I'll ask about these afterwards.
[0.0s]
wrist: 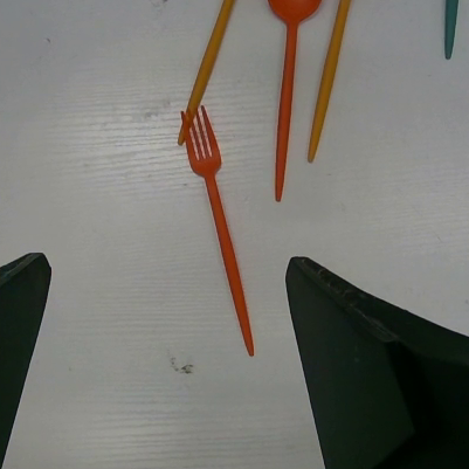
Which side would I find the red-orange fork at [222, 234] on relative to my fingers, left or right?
right
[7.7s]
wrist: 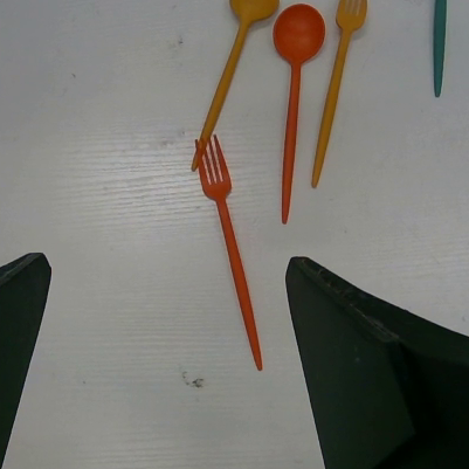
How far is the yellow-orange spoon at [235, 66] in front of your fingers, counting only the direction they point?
about 249 mm
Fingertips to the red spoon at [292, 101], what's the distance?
about 253 mm
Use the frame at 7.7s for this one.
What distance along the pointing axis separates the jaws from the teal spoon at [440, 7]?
about 281 mm
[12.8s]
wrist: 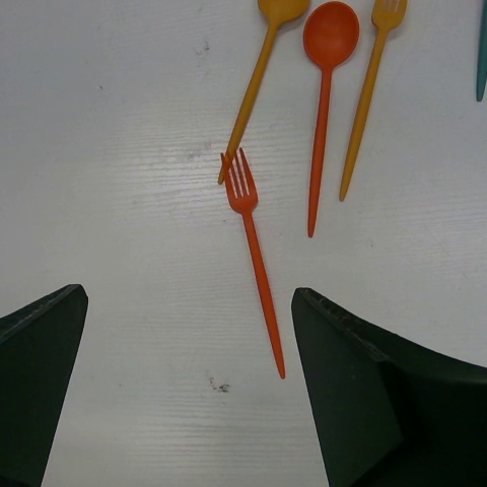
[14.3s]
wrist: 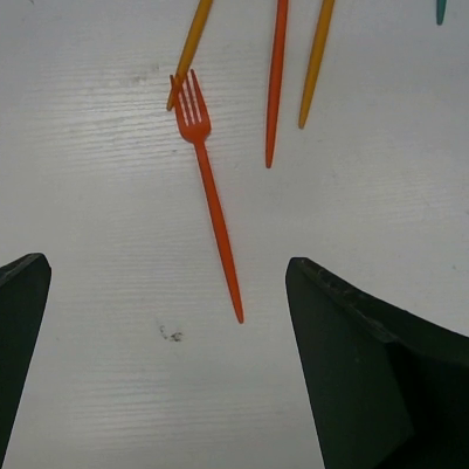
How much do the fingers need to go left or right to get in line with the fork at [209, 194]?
23 mm to the right
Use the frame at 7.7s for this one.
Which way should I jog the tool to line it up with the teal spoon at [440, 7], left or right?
right
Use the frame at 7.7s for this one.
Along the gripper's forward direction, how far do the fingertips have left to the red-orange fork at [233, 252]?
about 113 mm
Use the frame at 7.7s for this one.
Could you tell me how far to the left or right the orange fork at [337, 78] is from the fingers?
126 mm to the right
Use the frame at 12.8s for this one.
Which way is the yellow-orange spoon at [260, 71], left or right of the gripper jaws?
right
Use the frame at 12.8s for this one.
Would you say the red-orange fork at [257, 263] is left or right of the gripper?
right
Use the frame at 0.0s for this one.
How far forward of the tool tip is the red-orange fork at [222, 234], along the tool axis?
about 111 mm
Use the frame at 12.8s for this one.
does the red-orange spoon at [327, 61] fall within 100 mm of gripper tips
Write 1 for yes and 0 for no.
0
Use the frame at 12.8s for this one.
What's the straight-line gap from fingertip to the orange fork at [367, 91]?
about 239 mm
